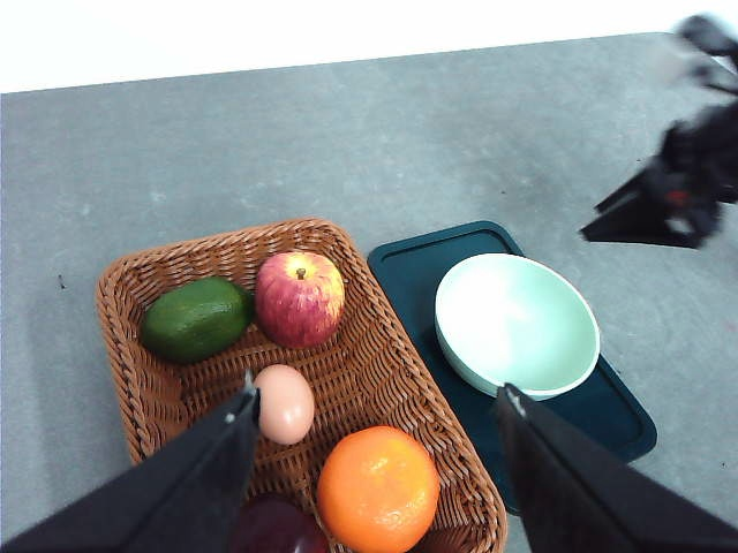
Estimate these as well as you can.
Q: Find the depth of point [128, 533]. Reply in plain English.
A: Its depth is about 71 millimeters.
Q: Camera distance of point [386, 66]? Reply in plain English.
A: Roughly 767 millimeters.
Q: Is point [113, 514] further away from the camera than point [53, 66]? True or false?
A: False
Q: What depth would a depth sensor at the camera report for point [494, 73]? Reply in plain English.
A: Its depth is about 804 millimeters.
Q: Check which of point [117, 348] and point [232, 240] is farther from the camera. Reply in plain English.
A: Point [232, 240].
